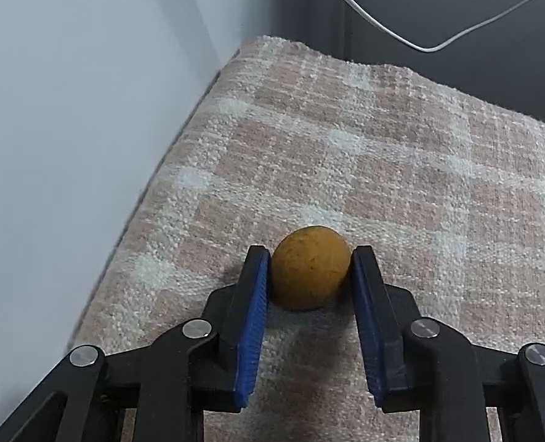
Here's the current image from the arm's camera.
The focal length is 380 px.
Which of the pink plaid cloth near column 504, row 182 and the spot at pixel column 57, row 97 is the camera farther from?
pink plaid cloth near column 504, row 182
What's the distance between the pale wall near column 11, row 59 and the round yellow-brown fruit near column 310, row 268 (cm)? No need to be exact. Digits only.
10
I'm wondering how far the spot at pixel column 57, row 97 is from the pink plaid cloth near column 504, row 182. I need it in cm. No need to be exact. Digits only.
17
I'd like to know the distance between the spot at pixel column 181, row 4 and the spot at pixel column 6, row 260. I need it in cm. No need to be exact. Digits only.
11
Which object lies further away from the lens, the pale wall near column 11, row 59 or the round yellow-brown fruit near column 310, row 268?
round yellow-brown fruit
Quick one: the spot at pixel column 332, row 371 nearer the lens than the spot at pixel column 456, row 419?
no
Which is farther from the spot the photo was taken from, the spot at pixel column 181, row 4 or the spot at pixel column 220, row 355?
spot at pixel column 181, row 4
Any idea how far the spot at pixel column 332, row 371 is from the spot at pixel column 220, row 355 (cm)? No need to be exact. Digits only.
4
